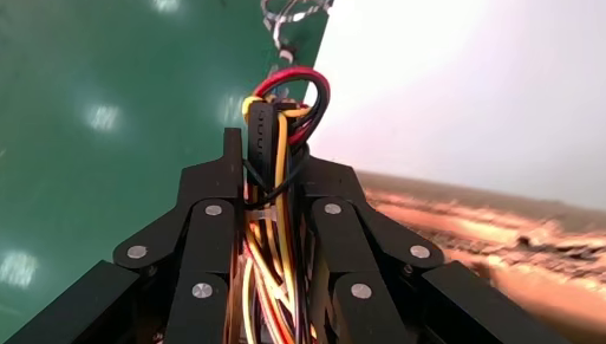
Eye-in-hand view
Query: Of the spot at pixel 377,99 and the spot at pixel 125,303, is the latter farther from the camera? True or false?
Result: false
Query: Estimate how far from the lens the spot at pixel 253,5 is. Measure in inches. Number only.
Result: 80.7
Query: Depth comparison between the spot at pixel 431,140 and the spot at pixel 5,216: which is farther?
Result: spot at pixel 5,216
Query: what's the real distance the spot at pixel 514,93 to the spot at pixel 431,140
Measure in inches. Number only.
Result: 3.5
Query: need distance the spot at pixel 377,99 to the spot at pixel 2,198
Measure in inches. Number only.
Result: 79.6
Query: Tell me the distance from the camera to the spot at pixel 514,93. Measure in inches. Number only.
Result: 21.0
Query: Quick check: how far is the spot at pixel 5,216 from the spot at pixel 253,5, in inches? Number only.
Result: 53.2
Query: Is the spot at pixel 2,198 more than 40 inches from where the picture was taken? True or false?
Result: true
